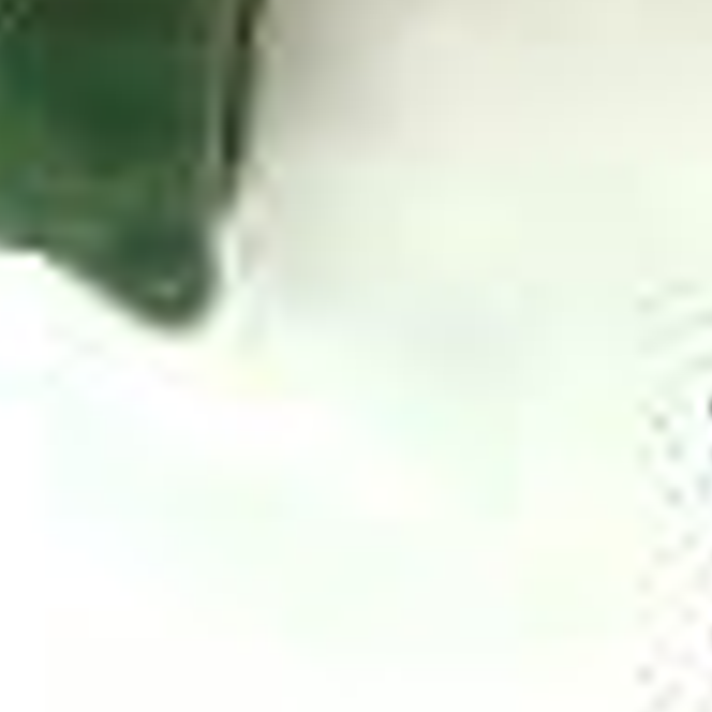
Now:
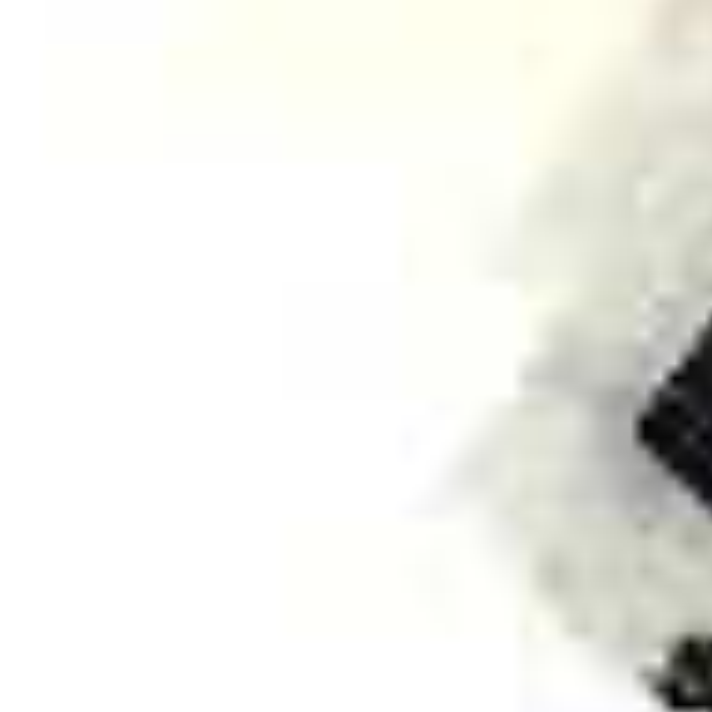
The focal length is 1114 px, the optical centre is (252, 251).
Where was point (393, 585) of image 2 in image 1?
out of view
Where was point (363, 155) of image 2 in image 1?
out of view
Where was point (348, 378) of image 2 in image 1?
out of view
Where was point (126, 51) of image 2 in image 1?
out of view
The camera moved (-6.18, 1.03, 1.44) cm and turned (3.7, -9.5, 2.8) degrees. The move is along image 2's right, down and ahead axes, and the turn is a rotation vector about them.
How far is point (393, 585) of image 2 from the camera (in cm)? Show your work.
Same point in image 1: out of view, so can't triangulate
Depth ~ 19.3 cm
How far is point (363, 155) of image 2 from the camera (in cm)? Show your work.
Same point in image 1: out of view, so can't triangulate
Depth ~ 16.9 cm
